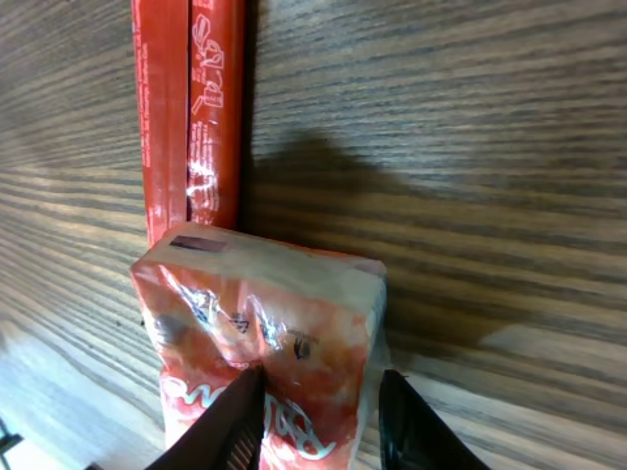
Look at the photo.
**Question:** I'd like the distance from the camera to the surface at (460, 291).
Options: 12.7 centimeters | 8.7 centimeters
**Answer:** 8.7 centimeters

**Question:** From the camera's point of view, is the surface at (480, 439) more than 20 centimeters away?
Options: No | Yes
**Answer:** No

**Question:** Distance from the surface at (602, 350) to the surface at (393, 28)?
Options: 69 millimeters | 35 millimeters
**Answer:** 69 millimeters

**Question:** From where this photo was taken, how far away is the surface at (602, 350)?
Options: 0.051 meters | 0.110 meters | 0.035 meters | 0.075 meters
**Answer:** 0.075 meters

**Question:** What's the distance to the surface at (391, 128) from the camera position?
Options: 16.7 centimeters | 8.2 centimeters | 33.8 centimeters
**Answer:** 8.2 centimeters

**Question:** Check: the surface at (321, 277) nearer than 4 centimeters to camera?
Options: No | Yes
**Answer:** No

